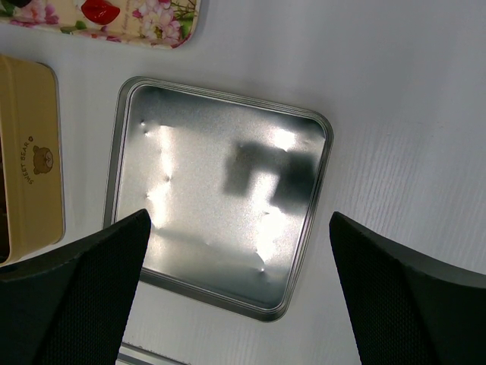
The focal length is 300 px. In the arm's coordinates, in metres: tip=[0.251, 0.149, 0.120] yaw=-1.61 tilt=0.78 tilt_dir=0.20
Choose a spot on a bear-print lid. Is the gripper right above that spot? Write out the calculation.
Bear-print lid: at (29, 129)
Spot straight below the gripper: (269, 188)
Gap right in the image: about -0.206 m
Gap up in the image: about 0.049 m
Image right, in the arm's axes = (cos(yaw), sin(yaw)) = (cos(-1.61), sin(-1.61)) = (-0.039, -0.999)
Image up, in the arm's axes = (-sin(yaw), cos(yaw)) = (0.999, -0.039)
Move = gap right * image right + gap up * image up = -0.206 * (-0.039, -0.999) + 0.049 * (0.999, -0.039) = (0.057, 0.204) m
Goal = tip + move = (0.251, 0.149) + (0.057, 0.204) = (0.308, 0.353) m
Length of the move = sqrt(0.057^2 + 0.204^2) = 0.212 m
Lined up (within 0.02 m)? 0.212 >= 0.02, so no
